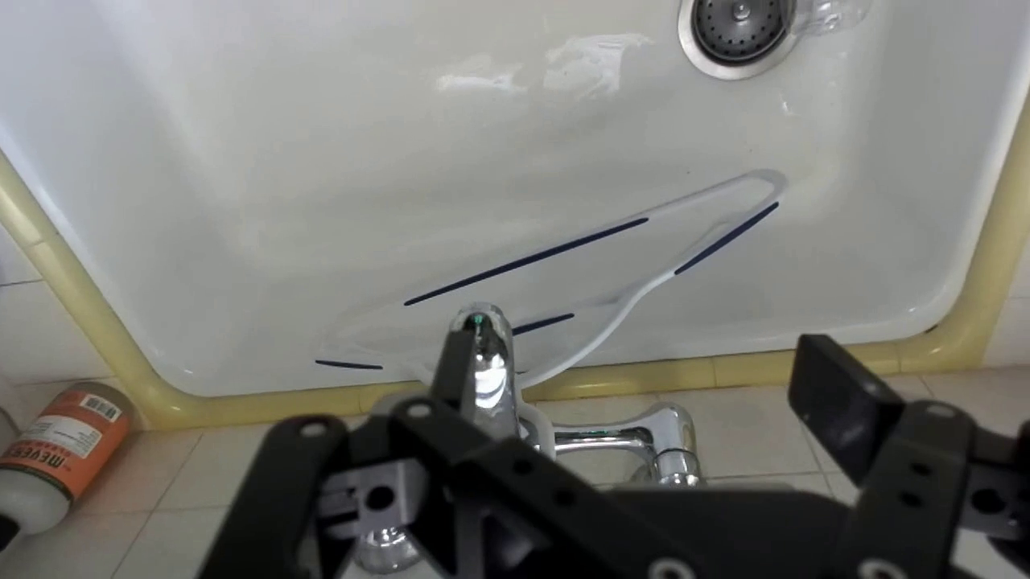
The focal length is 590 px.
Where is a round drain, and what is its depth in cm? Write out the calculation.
Location: (738, 25)
Edge pixels: (695, 32), (784, 32)
Size in pixels = 784 − 695 = 89 px
Actual size ≈ 7.8 cm
Distance = focal length × actual size ÷ size in pixels = 590 × 7.8 ÷ 89 = 51.7 cm
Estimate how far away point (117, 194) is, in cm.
53.0
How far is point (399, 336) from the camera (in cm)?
61.3
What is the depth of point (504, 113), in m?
0.579
